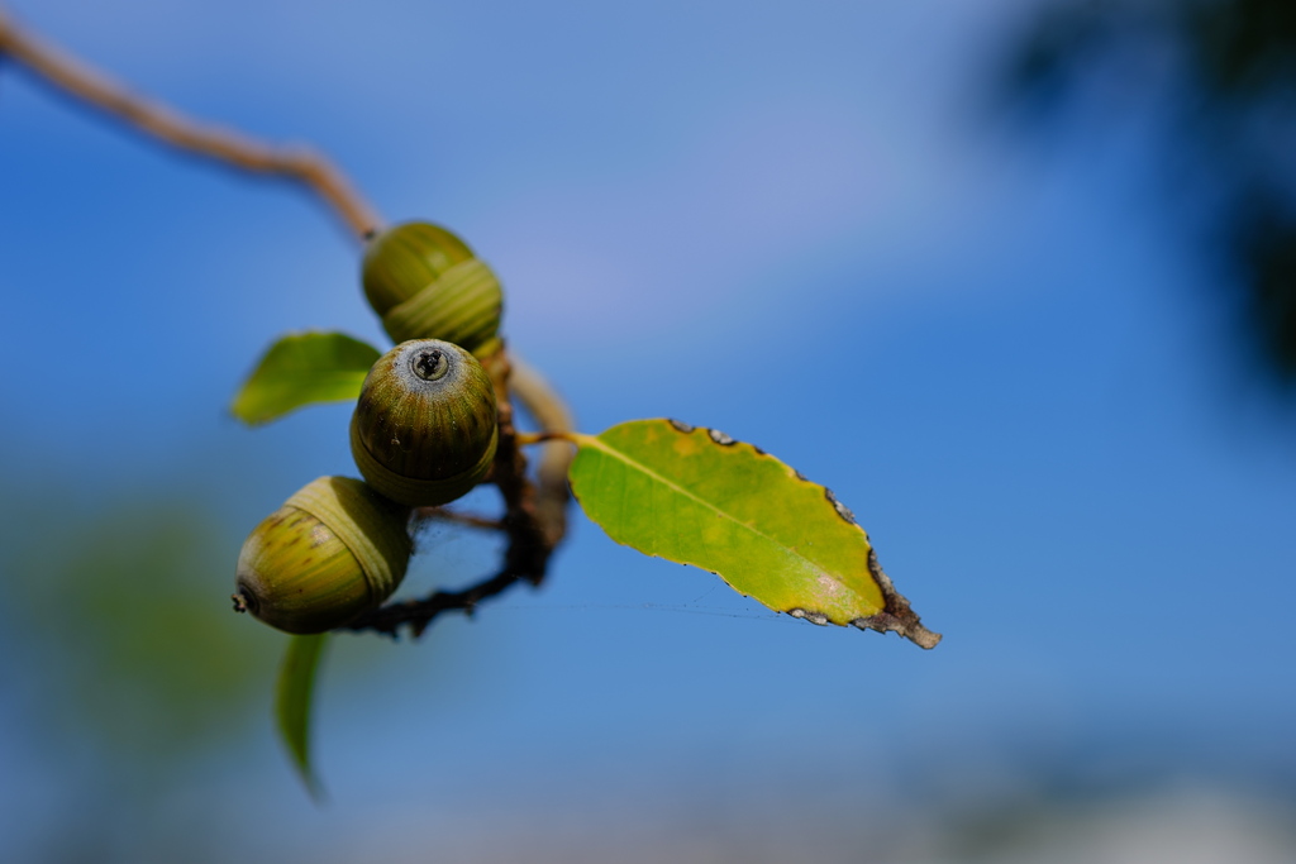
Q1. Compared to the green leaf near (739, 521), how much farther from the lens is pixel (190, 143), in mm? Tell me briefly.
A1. I'd say 107 millimeters.

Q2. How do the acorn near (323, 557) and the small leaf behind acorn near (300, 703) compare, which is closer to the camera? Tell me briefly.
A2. The acorn, I think.

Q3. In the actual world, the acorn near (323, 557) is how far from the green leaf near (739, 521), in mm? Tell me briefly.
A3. Close to 43 millimeters.

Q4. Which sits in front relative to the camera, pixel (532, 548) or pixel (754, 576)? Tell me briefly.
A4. Pixel (754, 576) is closer to the camera.

